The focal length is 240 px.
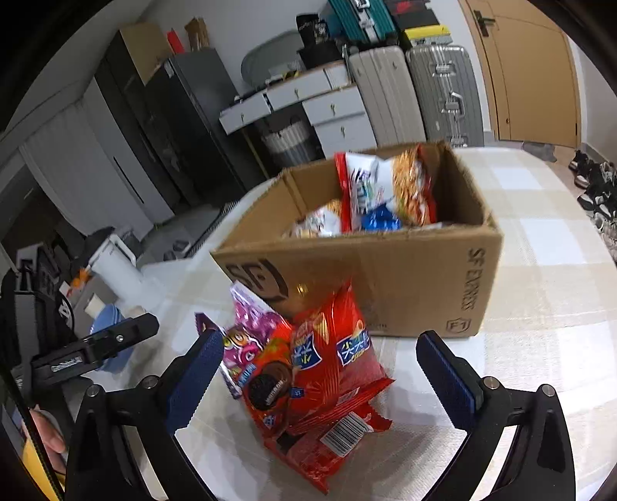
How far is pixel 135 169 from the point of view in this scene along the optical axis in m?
2.408

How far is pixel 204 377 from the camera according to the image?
0.082 metres

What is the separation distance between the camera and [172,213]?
2.907 meters

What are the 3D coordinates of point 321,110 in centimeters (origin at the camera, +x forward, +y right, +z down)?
(129.9, 1.8, -100.7)

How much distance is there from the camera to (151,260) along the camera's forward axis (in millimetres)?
1597

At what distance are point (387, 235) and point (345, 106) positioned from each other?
4.841 ft

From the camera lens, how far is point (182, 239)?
2224 millimetres

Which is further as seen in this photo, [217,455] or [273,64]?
[273,64]

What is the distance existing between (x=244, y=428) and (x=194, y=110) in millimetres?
2301

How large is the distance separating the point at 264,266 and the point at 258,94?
171.7 cm

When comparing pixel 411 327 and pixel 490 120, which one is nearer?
pixel 411 327

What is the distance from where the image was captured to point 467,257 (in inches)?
4.57

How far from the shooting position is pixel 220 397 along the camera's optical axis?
0.806ft

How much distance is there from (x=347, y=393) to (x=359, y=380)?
0.041 ft

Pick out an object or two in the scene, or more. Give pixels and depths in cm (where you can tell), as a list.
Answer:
- red crisp bag (335, 346): 14.1 cm
- cardboard box (405, 277): 14.2 cm
- red biscuit pack (270, 385): 18.4 cm
- pale packet (320, 222): 25.7 cm
- blue packet (379, 220): 20.3 cm
- checked tablecloth (548, 269)

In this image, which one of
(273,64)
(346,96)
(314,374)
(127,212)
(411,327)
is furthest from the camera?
(127,212)

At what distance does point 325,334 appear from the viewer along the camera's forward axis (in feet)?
0.470

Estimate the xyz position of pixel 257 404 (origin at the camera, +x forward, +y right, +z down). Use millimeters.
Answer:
(180, -55, 123)
